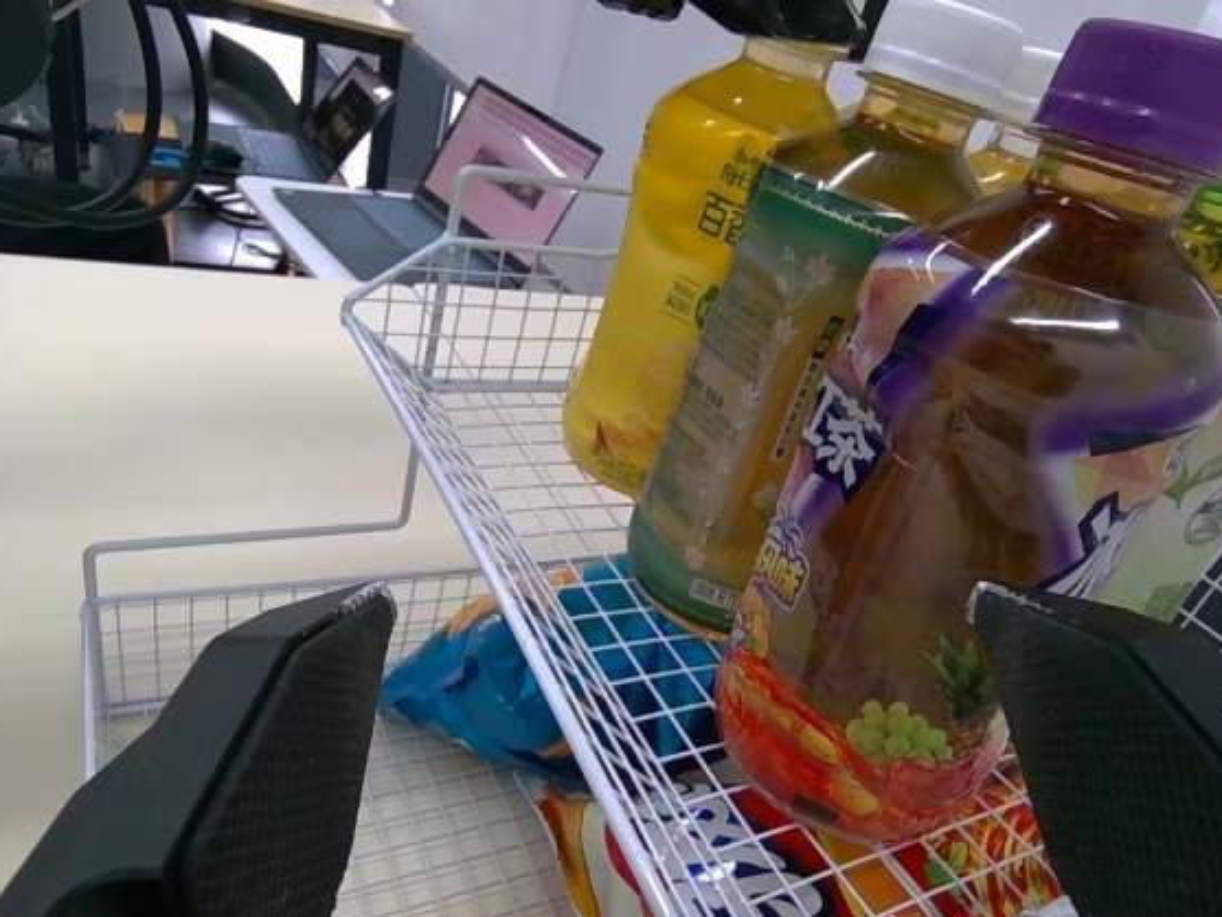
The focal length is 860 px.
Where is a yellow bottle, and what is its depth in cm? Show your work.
Pixel: (714, 130)
Edges: (568, 450), (782, 42)
Apparent size = sqrt((782 - 568)**2 + (450 - 42)**2) = 461 px
Physical size ~ 13.9 cm
Distance from the camera = focal length * physical size / apparent size = 860 * 13.9 / 461 = 25.9 cm
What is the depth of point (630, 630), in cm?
26.2
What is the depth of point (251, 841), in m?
0.06
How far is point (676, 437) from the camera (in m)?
0.22
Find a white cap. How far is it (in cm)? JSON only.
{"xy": [1030, 64], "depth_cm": 17.5}
